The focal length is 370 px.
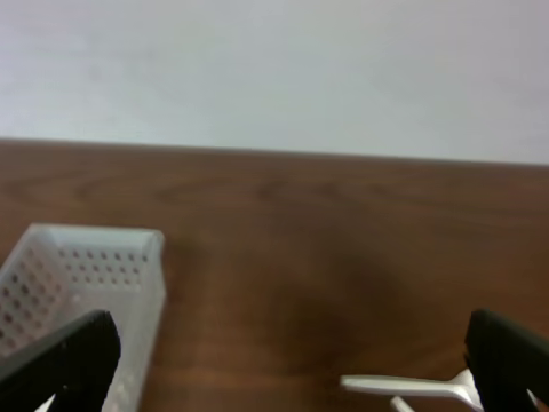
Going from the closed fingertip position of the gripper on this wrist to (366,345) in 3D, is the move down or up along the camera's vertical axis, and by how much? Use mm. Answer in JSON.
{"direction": "down", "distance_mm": 104}

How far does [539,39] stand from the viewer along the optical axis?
1.472ft

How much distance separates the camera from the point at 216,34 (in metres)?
0.450

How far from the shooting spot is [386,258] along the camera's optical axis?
0.445 m

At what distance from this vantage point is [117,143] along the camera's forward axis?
22.56 inches

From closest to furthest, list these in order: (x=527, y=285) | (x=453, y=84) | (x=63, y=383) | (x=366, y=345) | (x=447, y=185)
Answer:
(x=63, y=383)
(x=366, y=345)
(x=527, y=285)
(x=453, y=84)
(x=447, y=185)

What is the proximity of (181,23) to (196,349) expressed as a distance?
0.366 m

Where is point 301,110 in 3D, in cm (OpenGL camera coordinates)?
(3.9, 13.6, -52.6)

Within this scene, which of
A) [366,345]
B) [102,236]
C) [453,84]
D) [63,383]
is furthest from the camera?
[453,84]

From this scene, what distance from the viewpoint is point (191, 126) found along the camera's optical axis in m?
0.547

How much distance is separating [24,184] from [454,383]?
22.15 inches

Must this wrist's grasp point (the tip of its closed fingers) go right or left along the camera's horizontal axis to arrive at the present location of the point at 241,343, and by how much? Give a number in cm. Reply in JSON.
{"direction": "left", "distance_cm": 3.4}

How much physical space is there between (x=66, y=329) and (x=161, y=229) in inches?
15.41

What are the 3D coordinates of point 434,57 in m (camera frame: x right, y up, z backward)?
(0.205, 0.190, -0.468)

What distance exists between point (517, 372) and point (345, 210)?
42.8 centimetres

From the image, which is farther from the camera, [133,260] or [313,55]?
[313,55]

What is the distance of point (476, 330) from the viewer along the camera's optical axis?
9.0cm

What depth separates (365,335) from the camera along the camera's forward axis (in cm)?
37.4

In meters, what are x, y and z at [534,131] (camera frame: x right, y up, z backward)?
(0.394, 0.113, -0.545)

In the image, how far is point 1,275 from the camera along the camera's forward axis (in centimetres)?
31.3

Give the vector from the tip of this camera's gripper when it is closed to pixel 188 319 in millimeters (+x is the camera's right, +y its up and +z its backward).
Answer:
(-89, -81, -283)

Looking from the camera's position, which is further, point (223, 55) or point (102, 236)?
point (223, 55)

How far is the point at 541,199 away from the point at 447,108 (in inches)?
7.79

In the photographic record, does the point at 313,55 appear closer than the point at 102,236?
No

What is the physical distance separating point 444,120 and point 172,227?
0.411 meters

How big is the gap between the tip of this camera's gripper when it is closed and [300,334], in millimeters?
294

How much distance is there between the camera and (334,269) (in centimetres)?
42.9
